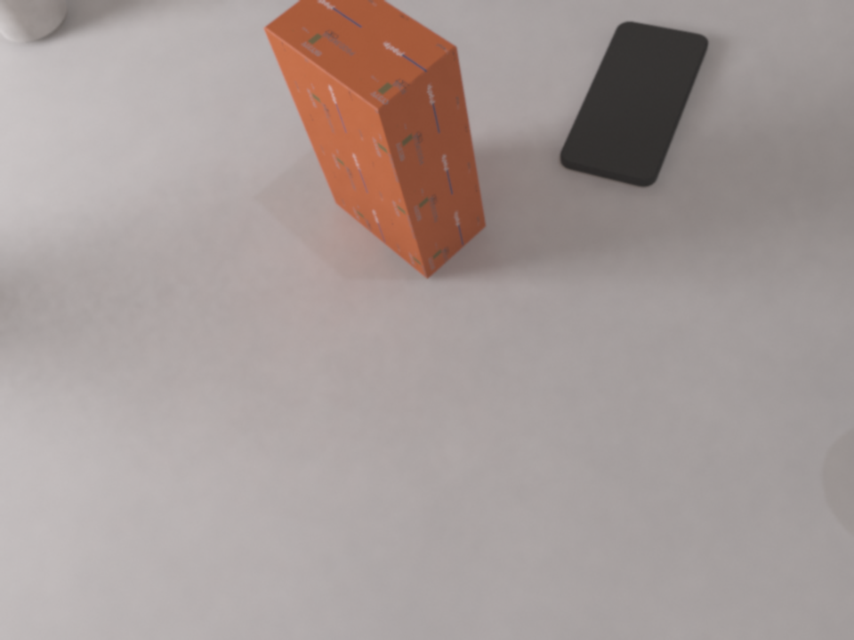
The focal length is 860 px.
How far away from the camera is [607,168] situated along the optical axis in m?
0.651

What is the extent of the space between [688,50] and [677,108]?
6.2 cm

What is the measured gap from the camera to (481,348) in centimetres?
60.4

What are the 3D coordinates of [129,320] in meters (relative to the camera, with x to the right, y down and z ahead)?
(-0.228, 0.000, 0.661)

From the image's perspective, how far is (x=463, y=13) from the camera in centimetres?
76.4

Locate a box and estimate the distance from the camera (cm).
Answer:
(384, 123), 49.0 cm

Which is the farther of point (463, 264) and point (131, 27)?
point (131, 27)

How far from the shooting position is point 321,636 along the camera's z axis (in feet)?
1.730

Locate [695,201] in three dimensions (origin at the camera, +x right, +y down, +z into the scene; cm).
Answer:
(19.7, -8.7, 63.5)

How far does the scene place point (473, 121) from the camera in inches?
27.69

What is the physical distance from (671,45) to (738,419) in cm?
32.1

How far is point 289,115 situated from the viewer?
0.738 metres

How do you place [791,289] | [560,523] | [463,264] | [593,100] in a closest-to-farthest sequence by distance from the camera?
[560,523] < [791,289] < [463,264] < [593,100]

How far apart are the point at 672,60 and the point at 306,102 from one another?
0.311m

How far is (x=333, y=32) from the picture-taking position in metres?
0.514

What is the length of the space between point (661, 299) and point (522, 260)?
10.3 cm

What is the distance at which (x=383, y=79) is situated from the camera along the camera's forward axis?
48.9 centimetres

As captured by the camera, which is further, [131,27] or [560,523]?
[131,27]
